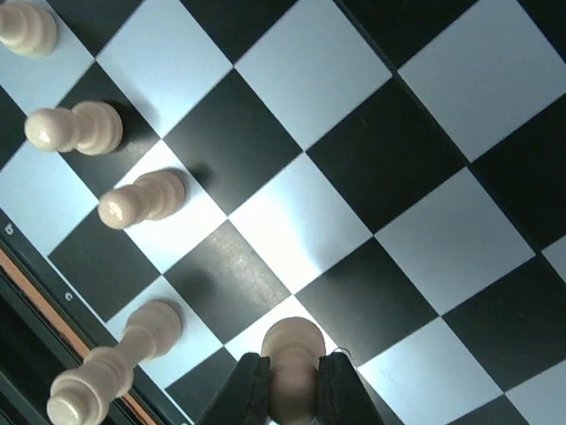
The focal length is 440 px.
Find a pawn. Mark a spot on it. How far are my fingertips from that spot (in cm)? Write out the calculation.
Where the fingertips would meet: pixel (296, 377), depth ≈ 9.5 cm
Pawn: pixel (89, 129), depth ≈ 12.3 cm
Ahead = object depth − fingertip depth = 12.3 − 9.5 = 2.8 cm
Right of the fingertips ≈ -5.8 cm
Down from the fingertips ≈ -6.1 cm
Total distance = √(ahead² + right² + down²) = √(2.8² + (-5.8)² + (-6.1)²) = 8.9 cm
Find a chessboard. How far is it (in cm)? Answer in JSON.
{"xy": [403, 141], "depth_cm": 11.9}
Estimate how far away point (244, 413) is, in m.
0.07
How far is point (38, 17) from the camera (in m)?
0.12
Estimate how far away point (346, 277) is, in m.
0.13
